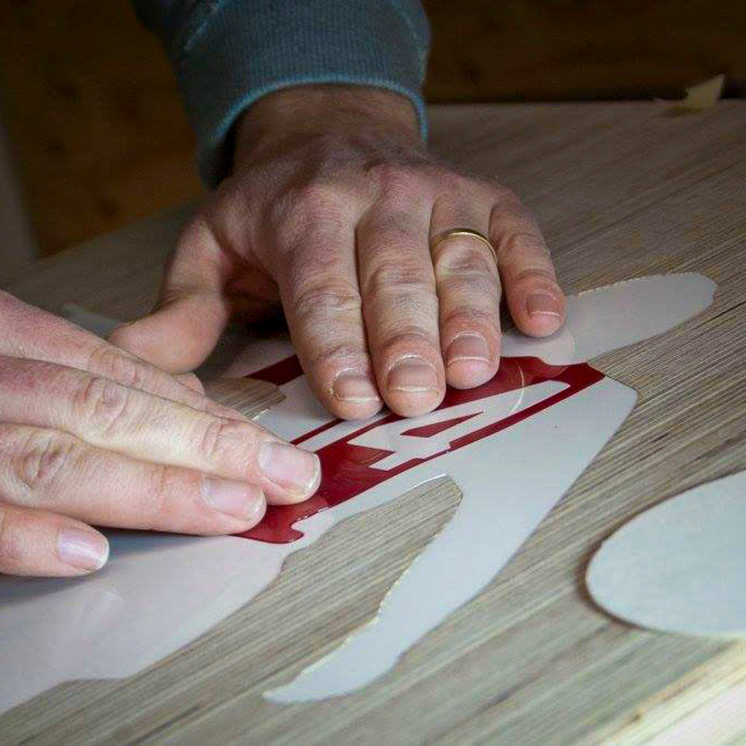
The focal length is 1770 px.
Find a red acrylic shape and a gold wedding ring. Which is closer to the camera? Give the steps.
Red acrylic shape: pixel (360, 460), depth ≈ 58.1 cm
Gold wedding ring: pixel (462, 233), depth ≈ 66.1 cm
Comparison: 58.1 < 66.1
Closer to the camera: red acrylic shape
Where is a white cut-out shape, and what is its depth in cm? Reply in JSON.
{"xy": [473, 530], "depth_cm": 52.4}
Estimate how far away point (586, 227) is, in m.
0.726
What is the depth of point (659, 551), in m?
0.496
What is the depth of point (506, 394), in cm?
60.2
